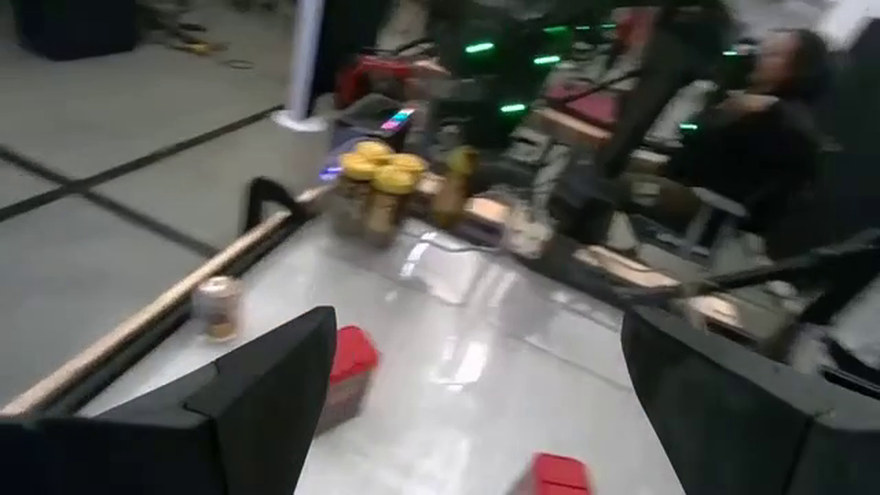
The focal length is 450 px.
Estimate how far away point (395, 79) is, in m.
3.206
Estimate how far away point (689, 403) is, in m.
0.081
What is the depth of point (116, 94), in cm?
252.2
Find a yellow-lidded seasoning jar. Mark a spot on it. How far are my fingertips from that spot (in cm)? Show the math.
Where the fingertips would meet: at (484, 329), depth ≈ 11.0 cm
Yellow-lidded seasoning jar: at (395, 180), depth ≈ 57.8 cm
Ahead = object depth − fingertip depth = 57.8 − 11.0 = 46.8 cm
Right of the fingertips ≈ -7.2 cm
Down from the fingertips ≈ -11.0 cm
Straight-line distance = √(ahead² + right² + down²) = √(46.8² + (-7.2)² + (-11.0)²) = 48.6 cm
